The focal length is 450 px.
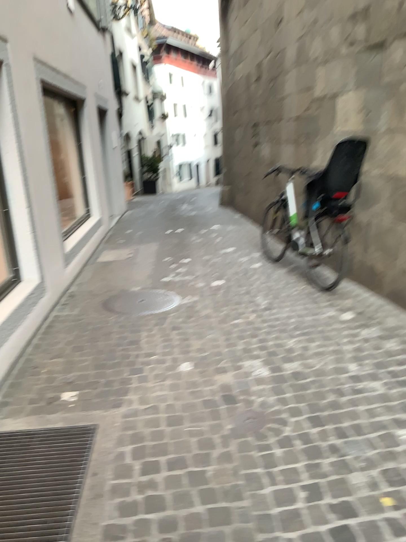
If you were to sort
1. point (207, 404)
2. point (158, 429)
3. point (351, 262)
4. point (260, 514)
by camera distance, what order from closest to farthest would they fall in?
1. point (260, 514)
2. point (158, 429)
3. point (207, 404)
4. point (351, 262)

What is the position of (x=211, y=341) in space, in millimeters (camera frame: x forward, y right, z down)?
(3309, 56, 524)

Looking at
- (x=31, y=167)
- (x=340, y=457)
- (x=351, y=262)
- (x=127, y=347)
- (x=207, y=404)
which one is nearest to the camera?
(x=340, y=457)

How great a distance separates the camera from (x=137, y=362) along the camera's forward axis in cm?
307

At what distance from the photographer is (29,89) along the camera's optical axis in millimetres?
3766

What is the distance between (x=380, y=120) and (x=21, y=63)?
2.92 m

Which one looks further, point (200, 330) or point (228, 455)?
point (200, 330)

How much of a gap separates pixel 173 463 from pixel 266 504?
0.48m

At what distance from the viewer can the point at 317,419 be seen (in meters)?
2.33

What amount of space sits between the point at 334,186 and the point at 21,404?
9.42 ft

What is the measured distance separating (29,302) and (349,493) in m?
2.63

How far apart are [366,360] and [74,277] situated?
3121mm

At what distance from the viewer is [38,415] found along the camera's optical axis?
8.32 feet

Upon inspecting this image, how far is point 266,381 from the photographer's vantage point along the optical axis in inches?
107

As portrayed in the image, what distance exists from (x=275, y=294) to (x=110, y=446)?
2.27 m

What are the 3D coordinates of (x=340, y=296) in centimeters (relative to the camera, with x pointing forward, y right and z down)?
(387, 117, 23)

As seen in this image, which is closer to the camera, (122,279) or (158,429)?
(158,429)

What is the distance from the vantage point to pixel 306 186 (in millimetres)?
4066

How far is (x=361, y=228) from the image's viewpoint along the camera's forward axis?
3.91 m

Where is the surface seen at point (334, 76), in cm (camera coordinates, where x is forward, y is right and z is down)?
(443, 128, -189)

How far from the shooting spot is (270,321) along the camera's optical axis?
3.54 m

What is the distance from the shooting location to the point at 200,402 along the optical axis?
2564mm
